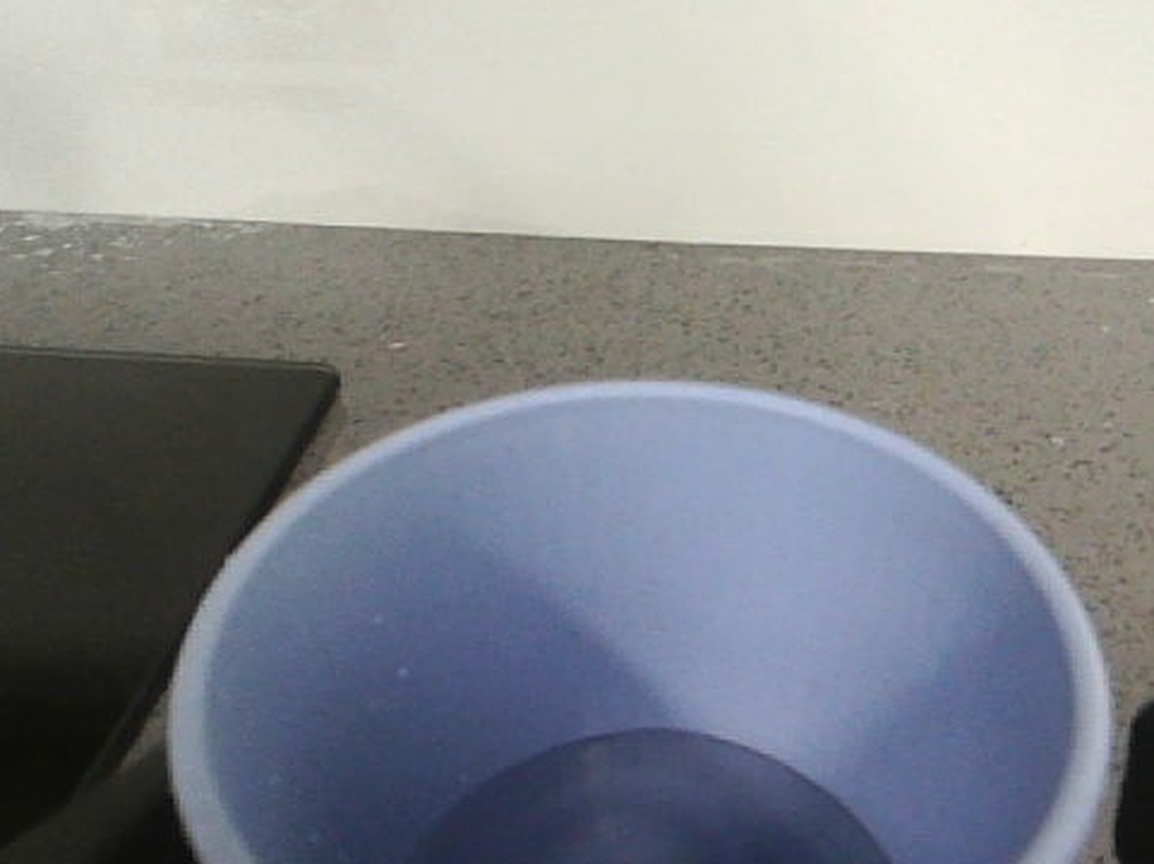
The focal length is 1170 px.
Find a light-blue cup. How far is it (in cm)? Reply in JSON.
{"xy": [543, 570], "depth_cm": 14.3}
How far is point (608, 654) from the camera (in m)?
0.149
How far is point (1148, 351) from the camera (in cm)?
36.5
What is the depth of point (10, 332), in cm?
35.3
